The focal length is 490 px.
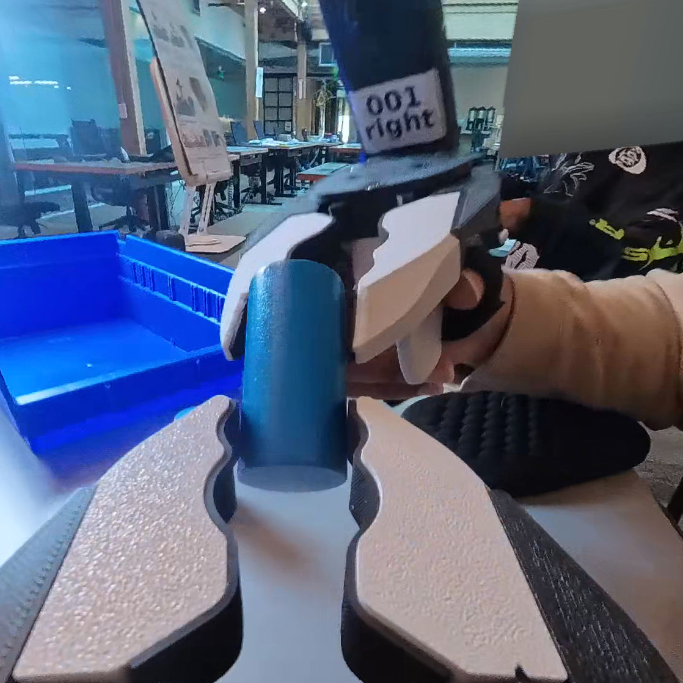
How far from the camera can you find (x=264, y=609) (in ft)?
0.738

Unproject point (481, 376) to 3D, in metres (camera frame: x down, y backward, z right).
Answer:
(0.027, -0.322, 0.087)

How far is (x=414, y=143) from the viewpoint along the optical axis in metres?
0.259

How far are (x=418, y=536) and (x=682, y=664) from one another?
0.765ft

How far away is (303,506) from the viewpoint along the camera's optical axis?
0.995ft

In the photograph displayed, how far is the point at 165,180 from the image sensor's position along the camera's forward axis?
12.268 ft

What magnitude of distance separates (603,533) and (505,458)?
7.2 cm

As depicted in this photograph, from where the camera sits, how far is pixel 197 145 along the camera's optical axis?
1.191 meters

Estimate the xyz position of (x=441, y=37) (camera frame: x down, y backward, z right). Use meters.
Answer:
(-0.115, -0.228, 0.038)

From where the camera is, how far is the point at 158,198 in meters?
4.141

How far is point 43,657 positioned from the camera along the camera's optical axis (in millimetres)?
54

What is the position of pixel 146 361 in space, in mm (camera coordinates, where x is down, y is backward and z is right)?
(26, -504, -205)

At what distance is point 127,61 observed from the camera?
5118 millimetres

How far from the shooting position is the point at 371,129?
0.259m
